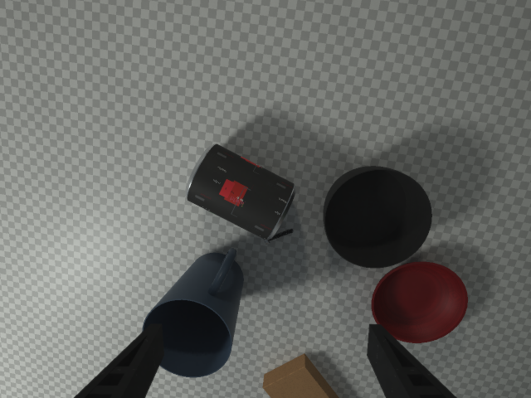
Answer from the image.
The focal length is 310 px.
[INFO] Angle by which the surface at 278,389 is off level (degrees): 0 deg
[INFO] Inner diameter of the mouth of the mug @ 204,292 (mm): 92mm
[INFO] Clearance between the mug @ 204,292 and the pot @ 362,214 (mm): 106mm
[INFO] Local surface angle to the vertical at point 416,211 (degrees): 8 deg
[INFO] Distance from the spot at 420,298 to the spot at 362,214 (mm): 143mm
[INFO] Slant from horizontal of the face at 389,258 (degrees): 87 deg
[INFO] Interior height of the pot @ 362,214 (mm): 56mm
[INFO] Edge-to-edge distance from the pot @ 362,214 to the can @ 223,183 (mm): 36mm
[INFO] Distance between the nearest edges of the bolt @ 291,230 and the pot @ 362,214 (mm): 44mm
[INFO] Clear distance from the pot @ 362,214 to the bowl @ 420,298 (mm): 24mm
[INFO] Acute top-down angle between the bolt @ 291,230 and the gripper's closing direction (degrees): 23 deg
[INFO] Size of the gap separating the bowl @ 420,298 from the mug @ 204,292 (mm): 166mm
